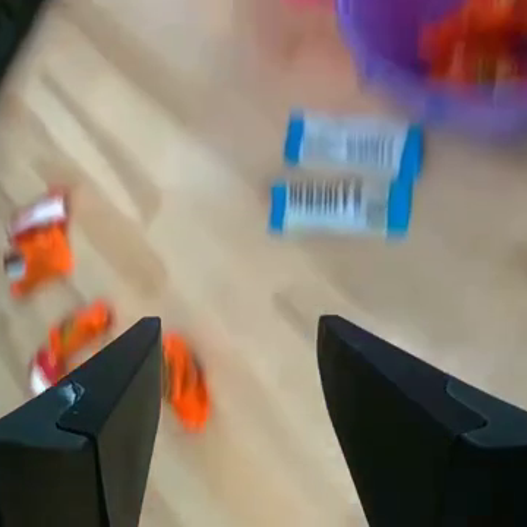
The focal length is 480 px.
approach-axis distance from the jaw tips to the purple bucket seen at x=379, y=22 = 18.5 cm.
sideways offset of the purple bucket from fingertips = Right: 8.1 cm.
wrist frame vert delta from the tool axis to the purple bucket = Up: 8.6 cm.
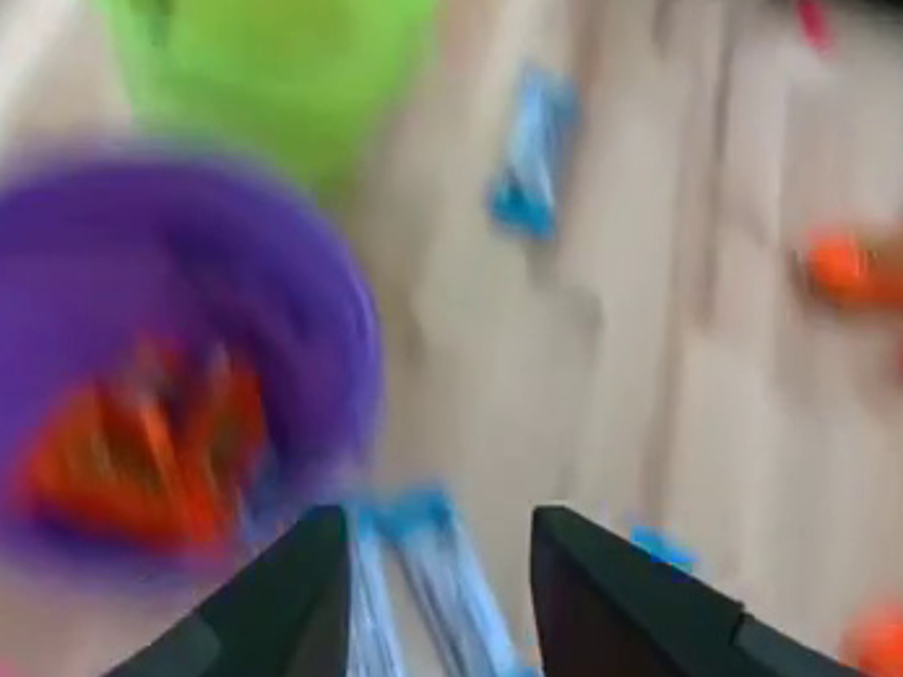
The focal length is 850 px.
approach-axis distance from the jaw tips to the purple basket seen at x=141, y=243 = 21.2 cm.
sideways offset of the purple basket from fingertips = Left: 9.3 cm.
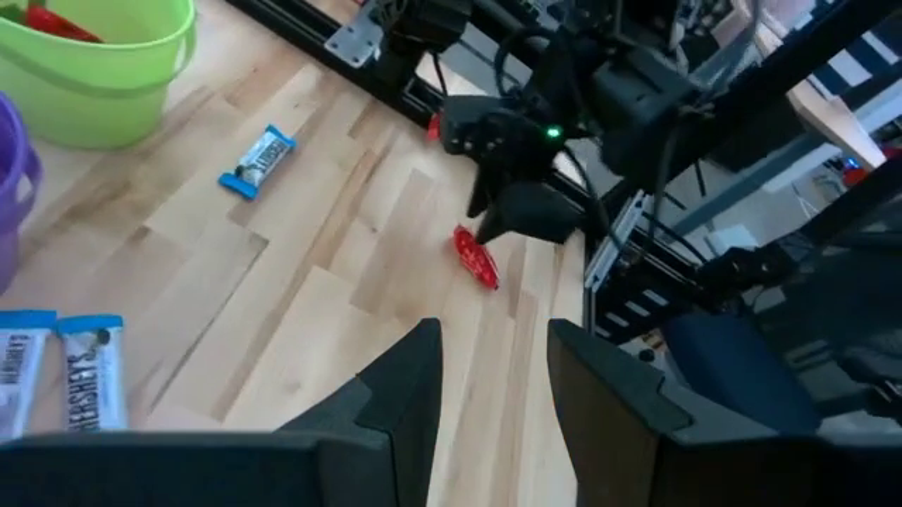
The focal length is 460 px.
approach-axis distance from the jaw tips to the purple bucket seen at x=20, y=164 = 13.6 cm.
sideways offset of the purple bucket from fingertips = Left: 23.2 cm.
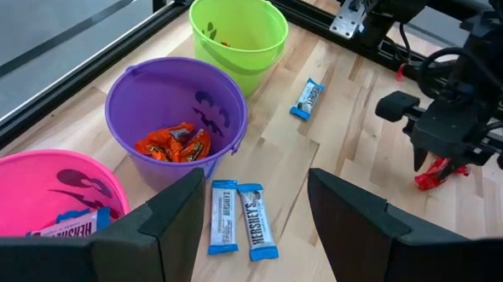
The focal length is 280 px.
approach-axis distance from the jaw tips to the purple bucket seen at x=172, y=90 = 26.2 cm.
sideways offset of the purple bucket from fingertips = Left: 9.0 cm.
